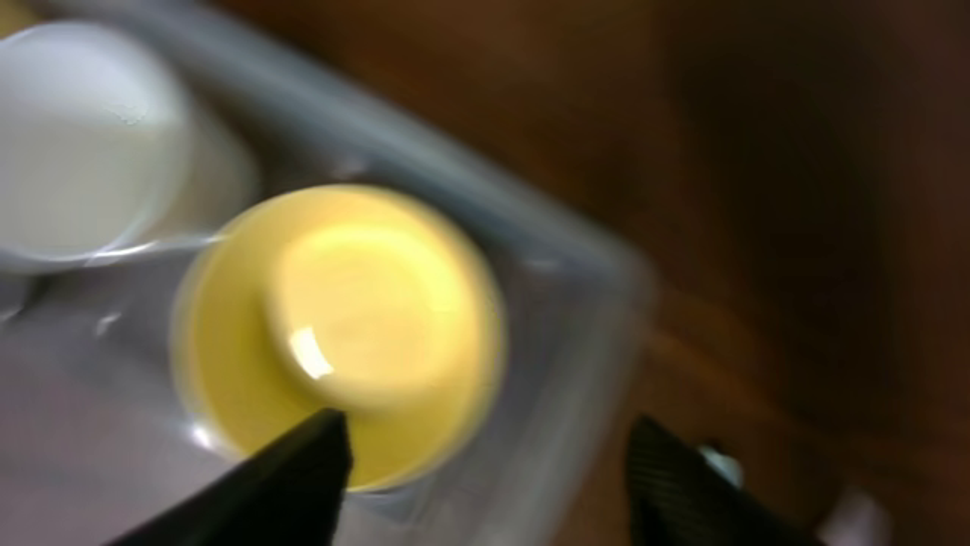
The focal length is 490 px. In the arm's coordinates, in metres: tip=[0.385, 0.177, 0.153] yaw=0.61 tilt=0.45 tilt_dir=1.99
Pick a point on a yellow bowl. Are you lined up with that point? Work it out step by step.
Yellow bowl: at (338, 316)
Spot straight below the gripper: (457, 356)
Error right in the image ≈ -0.054 m
Error up in the image ≈ 0.014 m
Image right, in the arm's axes = (cos(yaw), sin(yaw)) = (cos(0.61), sin(0.61)) = (0.820, 0.573)
Image up, in the arm's axes = (-sin(yaw), cos(yaw)) = (-0.573, 0.820)
Move = error right × image right + error up × image up = -0.054 × (0.820, 0.573) + 0.014 × (-0.573, 0.820) = (-0.052, -0.019) m
New position = tip + move = (0.385, 0.177) + (-0.052, -0.019) = (0.333, 0.158) m
Distance to move = √((-0.052)² + (-0.019)²) = 0.055 m
Lined up (within 0.02 m)? 0.055 ≥ 0.02, so no
